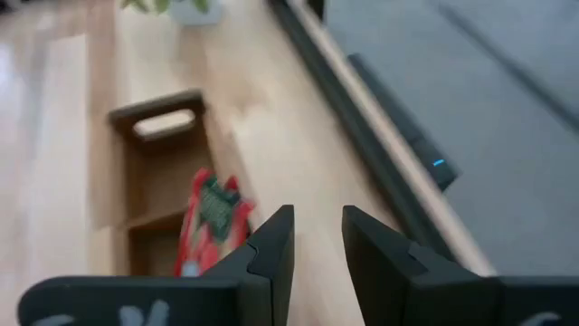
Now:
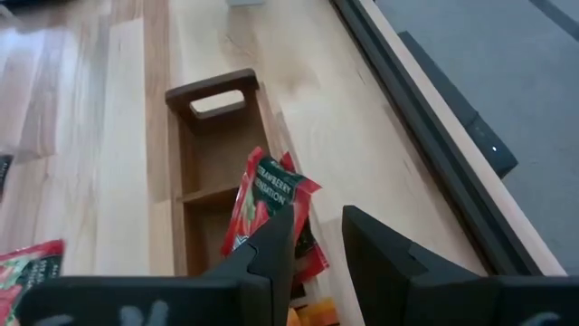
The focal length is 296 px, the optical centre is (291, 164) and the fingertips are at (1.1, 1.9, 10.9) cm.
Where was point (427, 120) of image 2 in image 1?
[374, 141]
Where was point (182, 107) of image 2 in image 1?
[127, 128]
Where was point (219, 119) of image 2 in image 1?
[165, 141]
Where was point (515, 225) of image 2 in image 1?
[455, 238]
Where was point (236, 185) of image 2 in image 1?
[183, 208]
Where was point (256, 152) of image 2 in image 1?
[203, 176]
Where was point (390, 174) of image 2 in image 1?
[338, 192]
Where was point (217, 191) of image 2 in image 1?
[163, 216]
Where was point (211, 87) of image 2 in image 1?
[158, 108]
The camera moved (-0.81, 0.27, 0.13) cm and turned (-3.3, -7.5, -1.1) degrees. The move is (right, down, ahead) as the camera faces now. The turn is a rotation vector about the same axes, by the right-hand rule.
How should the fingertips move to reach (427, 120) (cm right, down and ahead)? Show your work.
Match in image 1: (374, 141)
Lens distortion: small, but the parallax is too slight for a reliable depth
Depth ≈ 23.6 cm
Right of the camera ≈ 11.0 cm
Down from the camera ≈ -3.5 cm
Offset = (right, down, depth) − fingertips = (11.0, -3.5, 23.6) − (1.1, 1.9, 10.9) = (9.9, -5.4, 12.7) cm
If I closed now, would that point be between the fingertips? no
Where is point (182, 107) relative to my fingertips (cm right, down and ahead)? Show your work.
Match in image 1: (127, 128)
Lens distortion: small
Without the rotation = (127, 128) rotated by (3.3, 7.5, 1.1) degrees = (174, 111)
Parallax in x = 174 − 182 = -8 px, too small to triangulate
Depth ≈ 22.3 cm
Right of the camera = (x − centre x) × depth ÷ focal length = (182 − 291) × 22.3 ÷ 296 = -8.2 cm
Down from the camera = (y − centre y) × depth ÷ focal length = (107 − 164) × 22.3 ÷ 296 = -4.3 cm
Offset = (right, down, depth) − fingertips = (-8.2, -4.3, 22.3) − (1.1, 1.9, 10.9) = (-9.3, -6.2, 11.4) cm
If I closed now, would that point be between the fingertips? no
